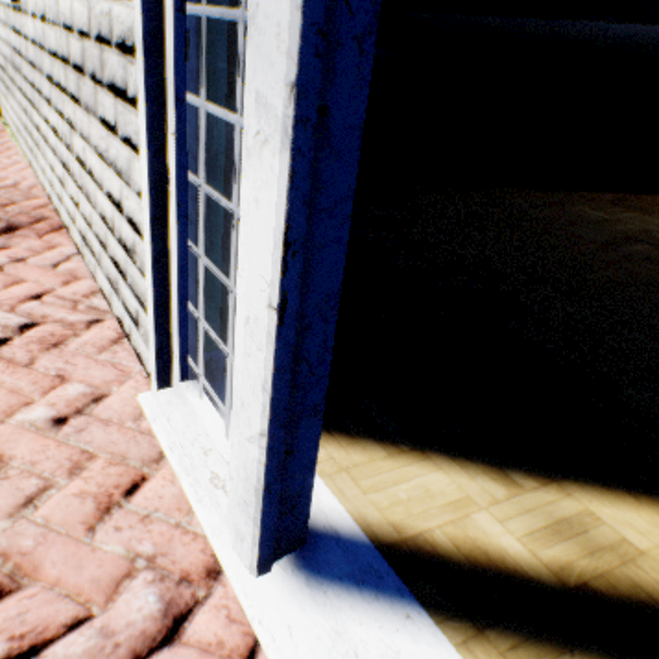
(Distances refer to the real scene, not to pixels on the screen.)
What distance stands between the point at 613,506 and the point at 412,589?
630 mm

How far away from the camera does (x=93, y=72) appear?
177 centimetres

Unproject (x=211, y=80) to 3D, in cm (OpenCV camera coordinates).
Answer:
(-29, -60, 142)

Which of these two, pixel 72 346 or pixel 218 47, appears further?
pixel 72 346

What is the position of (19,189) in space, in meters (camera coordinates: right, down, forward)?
(-1.99, -0.89, 3.55)

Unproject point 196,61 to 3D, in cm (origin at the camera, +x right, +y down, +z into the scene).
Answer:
(-31, -61, 133)

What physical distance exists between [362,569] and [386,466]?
361mm

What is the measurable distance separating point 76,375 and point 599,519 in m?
1.60

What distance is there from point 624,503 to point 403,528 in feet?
1.97

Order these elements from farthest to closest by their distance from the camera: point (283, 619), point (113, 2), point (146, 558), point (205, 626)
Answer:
1. point (113, 2)
2. point (146, 558)
3. point (205, 626)
4. point (283, 619)

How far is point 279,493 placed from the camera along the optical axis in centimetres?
117

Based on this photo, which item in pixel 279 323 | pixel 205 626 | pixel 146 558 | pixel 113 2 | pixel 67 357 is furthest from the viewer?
pixel 67 357

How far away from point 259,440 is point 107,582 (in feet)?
1.87

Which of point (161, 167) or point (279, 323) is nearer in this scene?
point (279, 323)

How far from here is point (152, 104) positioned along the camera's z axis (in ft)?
4.32

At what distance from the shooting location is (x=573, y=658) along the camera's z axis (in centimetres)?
120

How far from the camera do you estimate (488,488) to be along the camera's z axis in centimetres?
159

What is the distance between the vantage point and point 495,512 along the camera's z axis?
1514mm

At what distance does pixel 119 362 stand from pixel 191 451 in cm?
72

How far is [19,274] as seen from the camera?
2535 millimetres

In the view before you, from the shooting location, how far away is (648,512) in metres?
1.59

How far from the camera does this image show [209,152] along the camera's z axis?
150cm

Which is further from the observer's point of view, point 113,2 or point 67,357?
point 67,357
